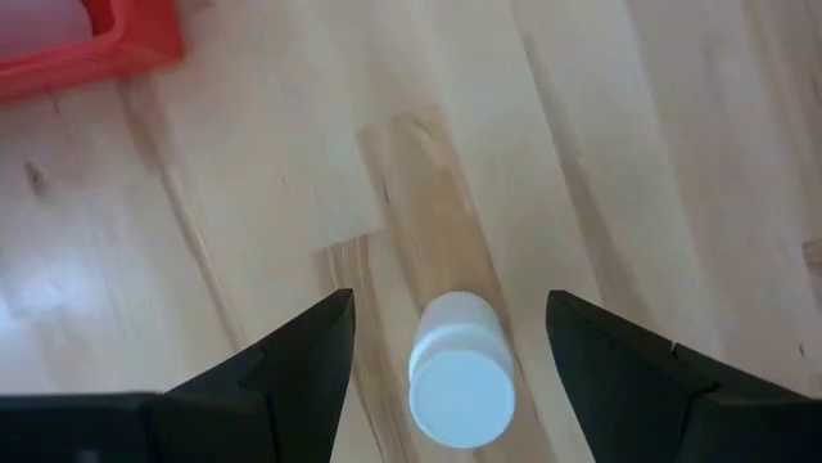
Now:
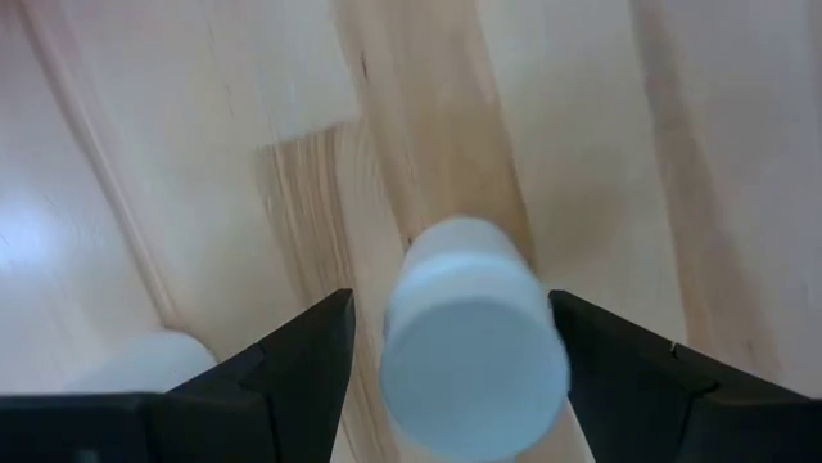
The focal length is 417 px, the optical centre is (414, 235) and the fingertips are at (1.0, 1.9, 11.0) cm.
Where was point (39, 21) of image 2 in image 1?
[169, 168]
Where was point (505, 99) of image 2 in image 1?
[480, 211]
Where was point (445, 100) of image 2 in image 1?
[440, 213]
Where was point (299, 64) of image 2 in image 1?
[342, 194]
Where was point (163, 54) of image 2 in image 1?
[251, 189]
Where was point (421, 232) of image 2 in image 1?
[429, 302]
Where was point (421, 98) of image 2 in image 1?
[424, 213]
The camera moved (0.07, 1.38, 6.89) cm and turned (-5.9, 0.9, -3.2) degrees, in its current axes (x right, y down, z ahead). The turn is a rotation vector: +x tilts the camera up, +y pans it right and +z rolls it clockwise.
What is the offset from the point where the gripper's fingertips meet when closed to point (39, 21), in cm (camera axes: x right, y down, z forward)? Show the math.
Match in image 1: (169, 168)
Lens distortion: small
With the camera's turn undone = (169, 168) rotated by (5.9, -0.9, 3.2) degrees = (160, 108)
Parallax in x = 160 - 39 = 121 px
Pixels from centre = 160 - 414 = -254 px
Depth = (focal length * move right - pixels from centre * move ahead) / parallax = (417 * 0.07 - (-254) * 6.89) / 121 = (29.19 - (-1750.06)) / 121 = 1779.25 / 121 = 14.7 cm
Right of the camera ~ -13.4 cm
Down from the camera ~ -7.6 cm
Offset = (right, down, depth) - fingertips = (-13.4, -7.6, 14.7) - (1.0, 1.9, 11.0) = (-14.4, -9.5, 3.7) cm
Between the fingers? no
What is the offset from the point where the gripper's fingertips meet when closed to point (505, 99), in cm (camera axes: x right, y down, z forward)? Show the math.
Match in image 1: (480, 211)
Lens distortion: small
With the camera's turn undone = (480, 211) rotated by (5.9, -0.9, 3.2) degrees = (476, 171)
Parallax in y = 171 - 99 = 72 px
Pixels from centre = 171 - 235 = -64 px
Depth = (focal length * move down - pixels from centre * move ahead) / parallax = (417 * 1.38 - (-64) * 6.89) / 72 = (575.46 - (-440.96)) / 72 = 1016.42 / 72 = 14.1 cm
Right of the camera = (x - centre x) * depth / focal length = (505 - 414) * 14.1 / 417 = 3.1 cm
Down from the camera = (y - centre y) * depth / focal length = (99 - 235) * 14.1 / 417 = -4.6 cm
Offset = (right, down, depth) - fingertips = (3.1, -4.6, 14.1) - (1.0, 1.9, 11.0) = (2.1, -6.5, 3.1) cm
Between the fingers? no
